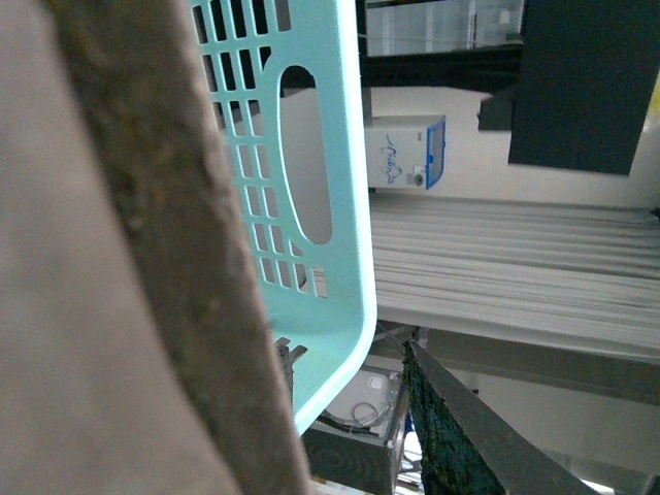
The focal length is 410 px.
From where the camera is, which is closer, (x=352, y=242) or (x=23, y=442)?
(x=23, y=442)

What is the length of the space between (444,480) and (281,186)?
20.3 centimetres

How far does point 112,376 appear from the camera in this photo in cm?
6.0

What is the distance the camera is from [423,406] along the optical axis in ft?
0.278

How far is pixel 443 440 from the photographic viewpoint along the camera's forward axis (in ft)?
0.250

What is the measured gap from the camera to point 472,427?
0.070 meters

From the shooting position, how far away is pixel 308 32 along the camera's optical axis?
0.716 ft

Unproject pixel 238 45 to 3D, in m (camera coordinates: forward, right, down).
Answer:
(0.247, -0.055, -0.125)

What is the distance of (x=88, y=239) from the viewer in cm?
6.1

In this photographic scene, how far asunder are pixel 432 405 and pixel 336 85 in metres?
0.188

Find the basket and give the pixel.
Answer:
(310, 155)

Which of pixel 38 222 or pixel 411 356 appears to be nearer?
pixel 38 222

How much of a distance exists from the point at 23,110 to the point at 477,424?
0.086 meters

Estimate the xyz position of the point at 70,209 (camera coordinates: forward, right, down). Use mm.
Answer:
(59, -38, -6)

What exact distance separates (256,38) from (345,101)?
0.061m

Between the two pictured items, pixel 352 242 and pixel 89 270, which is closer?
pixel 89 270

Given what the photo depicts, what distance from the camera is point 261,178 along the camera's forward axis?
269 mm

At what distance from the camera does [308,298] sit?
31.1cm
